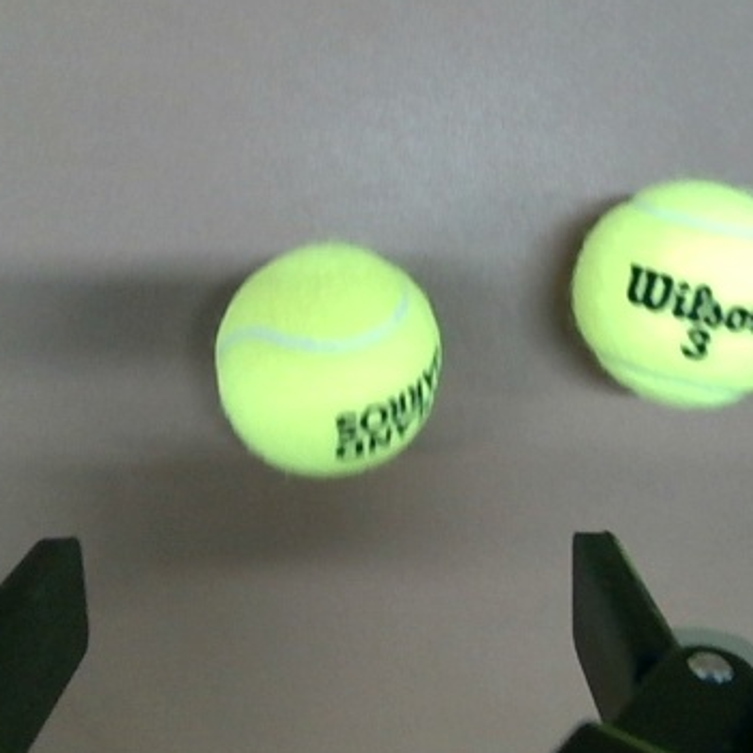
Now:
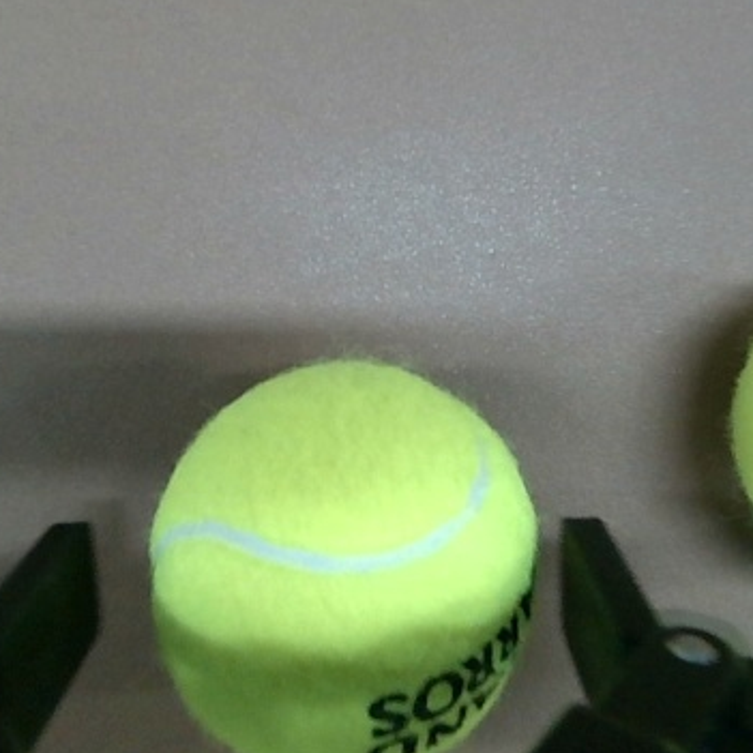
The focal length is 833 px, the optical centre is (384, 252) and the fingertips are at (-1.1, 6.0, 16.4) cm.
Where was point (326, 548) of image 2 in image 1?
[313, 339]
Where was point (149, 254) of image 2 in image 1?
[206, 181]
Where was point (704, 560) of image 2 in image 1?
[562, 375]
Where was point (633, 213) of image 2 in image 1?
[522, 150]
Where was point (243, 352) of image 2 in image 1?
[269, 247]
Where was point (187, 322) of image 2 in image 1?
[233, 226]
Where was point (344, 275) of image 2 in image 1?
[332, 194]
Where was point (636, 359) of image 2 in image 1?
[522, 249]
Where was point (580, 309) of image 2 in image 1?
[486, 217]
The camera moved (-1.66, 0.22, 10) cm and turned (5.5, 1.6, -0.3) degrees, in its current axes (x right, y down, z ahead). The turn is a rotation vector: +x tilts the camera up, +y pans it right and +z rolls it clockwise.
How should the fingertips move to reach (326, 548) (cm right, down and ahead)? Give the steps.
Match in image 1: (313, 339)
Lens distortion: small
Corrected for the turn = (313, 339) rotated by (-5.5, -1.6, 0.3) degrees = (288, 421)
Parallax in y = 421 − 548 = -127 px
Pixels from centre = 421 − 252 = 169 px
Depth = (focal length × move down − pixels from centre × move ahead) / parallax = (833 × 0.22 − 169 × 10) / (-127) = (183.26 − 1690) / (-127) = -1506.74 / (-127) = 11.9 cm
Right of the camera = (x − centre x) × depth / focal length = (326 − 384) × 11.9 / 833 = -0.8 cm
Down from the camera = (y − centre y) × depth / focal length = (548 − 252) × 11.9 / 833 = 4.2 cm
Offset = (right, down, depth) − fingertips = (-0.8, 4.2, 11.9) − (-1.1, 6.0, 16.4) = (0.3, -1.8, -4.5) cm
Would closing now pinch that exact spot? no
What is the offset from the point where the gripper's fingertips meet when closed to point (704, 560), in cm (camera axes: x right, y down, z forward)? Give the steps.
Match in image 1: (562, 375)
Lens distortion: small
Corrected for the turn = (562, 375) rotated by (-5.5, -1.6, 0.3) degrees = (540, 458)
Parallax in x = 540 − 704 = -164 px
Pixels from centre = 540 − 384 = 156 px
Depth = (focal length × move right − pixels from centre × move ahead) / parallax = (833 × (-1.66) − 156 × 10) / (-164) = (-1382.78 − 1560) / (-164) = -2942.78 / (-164) = 17.9 cm
Right of the camera = (x − centre x) × depth / focal length = (704 − 384) × 17.9 / 833 = 6.9 cm
Down from the camera = (y − centre y) × depth / focal length = (560 − 252) × 17.9 / 833 = 6.6 cm
Offset = (right, down, depth) − fingertips = (6.9, 6.6, 17.9) − (-1.1, 6.0, 16.4) = (8.0, 0.6, 1.5) cm
Would closing now pinch that exact spot? no
